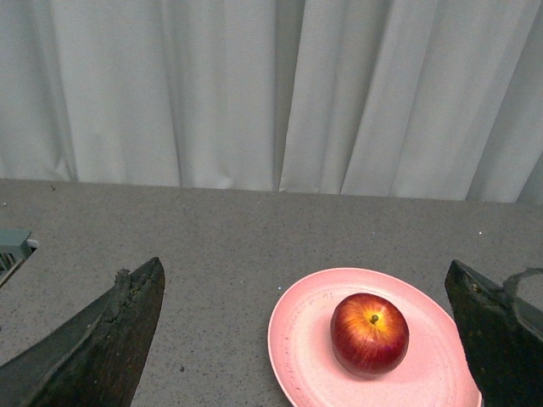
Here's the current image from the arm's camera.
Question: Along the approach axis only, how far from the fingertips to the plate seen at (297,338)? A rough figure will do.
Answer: 190 millimetres ahead.

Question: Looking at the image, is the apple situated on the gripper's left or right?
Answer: The apple? right.

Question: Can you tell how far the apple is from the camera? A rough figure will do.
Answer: Close to 334 millimetres.

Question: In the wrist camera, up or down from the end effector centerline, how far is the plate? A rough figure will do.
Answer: Target offset 266 millimetres down.

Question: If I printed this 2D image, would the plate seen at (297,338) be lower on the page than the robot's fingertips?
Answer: Yes.

